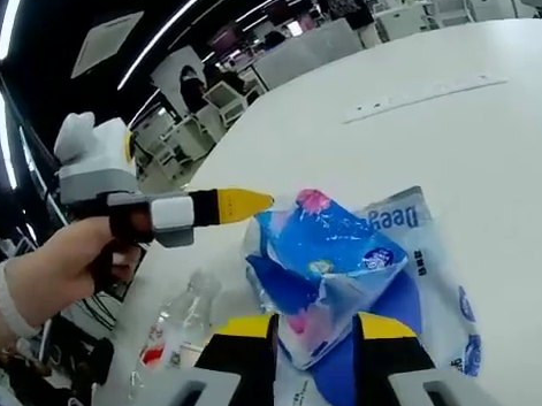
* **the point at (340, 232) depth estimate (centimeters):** 18.0
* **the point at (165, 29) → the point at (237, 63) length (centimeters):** 185.5
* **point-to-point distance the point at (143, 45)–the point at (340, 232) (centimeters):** 498.2
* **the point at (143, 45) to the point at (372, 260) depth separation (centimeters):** 318.3
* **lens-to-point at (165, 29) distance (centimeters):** 324.9
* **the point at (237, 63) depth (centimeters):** 312.5
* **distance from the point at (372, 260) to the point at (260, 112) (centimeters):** 69.8
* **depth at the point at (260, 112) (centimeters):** 75.0
